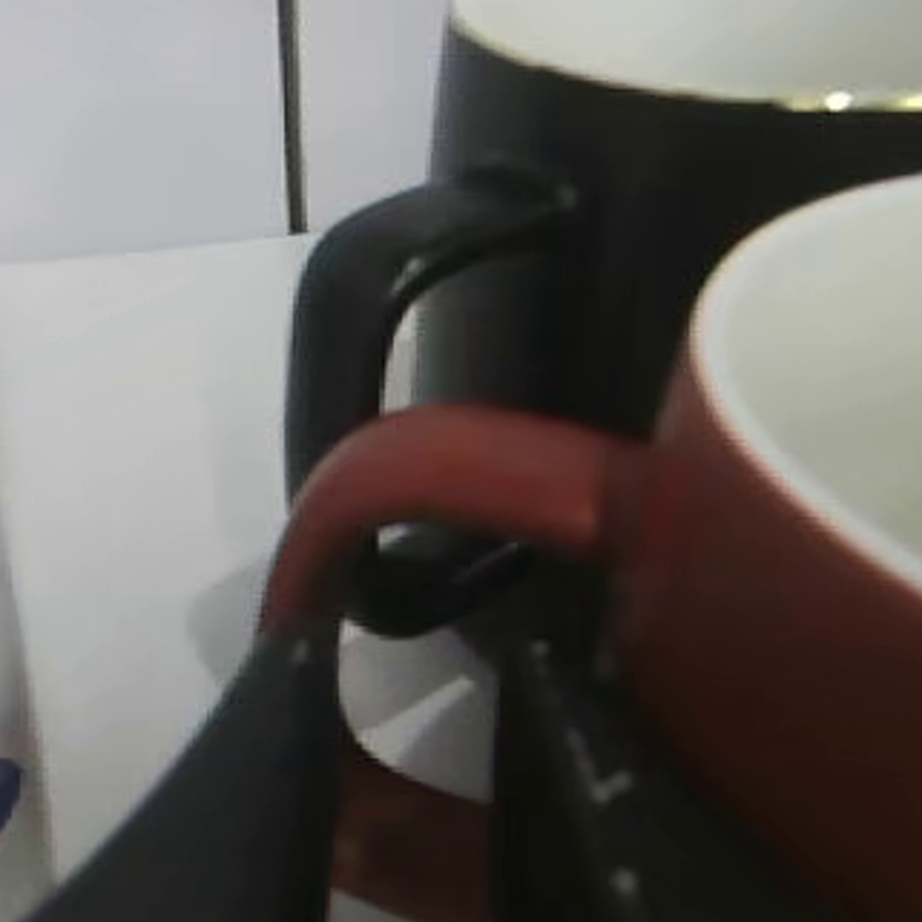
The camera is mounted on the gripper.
Measured only along the gripper's pointing direction, how far away from the fingertips is the black mug near 650,90? Measure in inches. Format: JSON Answer: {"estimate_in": 2}
sideways offset the black mug near 650,90 vs gripper
Measure in inches. Format: JSON Count left as positive. Answer: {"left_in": -1}
